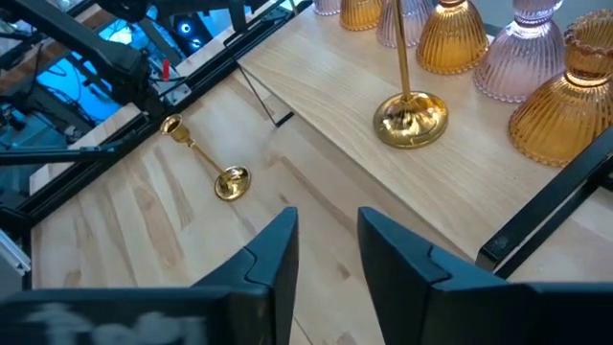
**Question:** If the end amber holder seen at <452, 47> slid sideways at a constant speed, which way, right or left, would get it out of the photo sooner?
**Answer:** right

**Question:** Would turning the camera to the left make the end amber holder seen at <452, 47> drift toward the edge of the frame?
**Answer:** yes

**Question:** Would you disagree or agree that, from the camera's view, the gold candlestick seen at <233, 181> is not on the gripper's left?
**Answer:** disagree

